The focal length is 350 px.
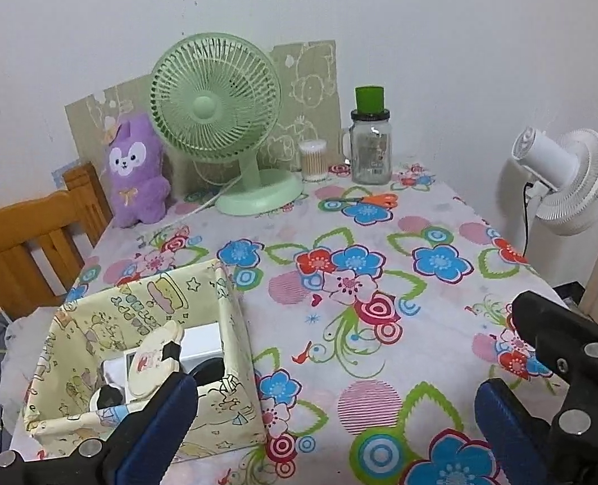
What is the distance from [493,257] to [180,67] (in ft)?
1.700

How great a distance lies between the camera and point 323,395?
0.292m

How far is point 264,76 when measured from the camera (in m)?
0.455

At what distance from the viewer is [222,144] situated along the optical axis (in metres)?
0.510

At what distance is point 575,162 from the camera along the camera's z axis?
0.602 m

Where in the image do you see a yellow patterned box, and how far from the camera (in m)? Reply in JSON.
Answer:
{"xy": [230, 324], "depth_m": 0.255}

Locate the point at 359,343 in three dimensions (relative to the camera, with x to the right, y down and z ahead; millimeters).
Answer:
(61, 102, 337)

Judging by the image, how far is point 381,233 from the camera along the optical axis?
1.646 ft

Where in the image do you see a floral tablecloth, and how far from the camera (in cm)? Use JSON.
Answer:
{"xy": [359, 324], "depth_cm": 35.7}

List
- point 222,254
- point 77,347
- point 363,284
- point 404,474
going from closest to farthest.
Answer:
point 404,474 → point 77,347 → point 363,284 → point 222,254

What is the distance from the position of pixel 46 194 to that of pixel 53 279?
0.818ft

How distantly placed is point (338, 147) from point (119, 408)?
0.672 metres

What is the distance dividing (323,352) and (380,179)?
40.2cm

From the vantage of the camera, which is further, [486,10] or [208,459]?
[486,10]

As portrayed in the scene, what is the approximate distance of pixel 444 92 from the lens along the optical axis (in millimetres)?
696

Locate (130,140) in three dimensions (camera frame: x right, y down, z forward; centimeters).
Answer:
(-34.1, -21.0, 61.6)

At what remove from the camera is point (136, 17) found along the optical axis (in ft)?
1.743

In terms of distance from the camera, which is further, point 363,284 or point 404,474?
point 363,284

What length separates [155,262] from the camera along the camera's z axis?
525 mm
